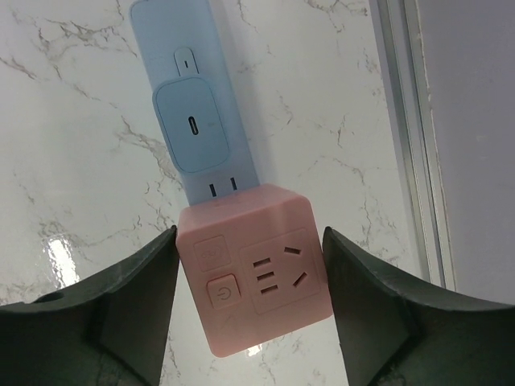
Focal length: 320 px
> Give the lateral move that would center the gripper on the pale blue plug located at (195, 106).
left 2.5 cm
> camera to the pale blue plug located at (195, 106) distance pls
14.2 cm
